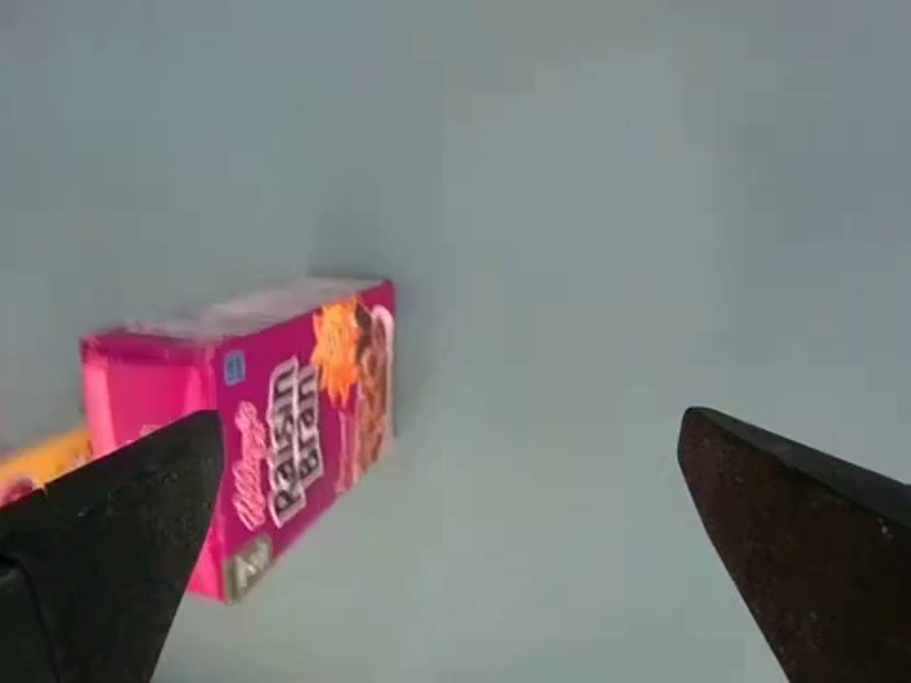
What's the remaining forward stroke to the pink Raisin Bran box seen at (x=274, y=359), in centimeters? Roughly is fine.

approximately 6cm

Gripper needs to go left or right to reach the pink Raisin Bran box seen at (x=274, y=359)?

left

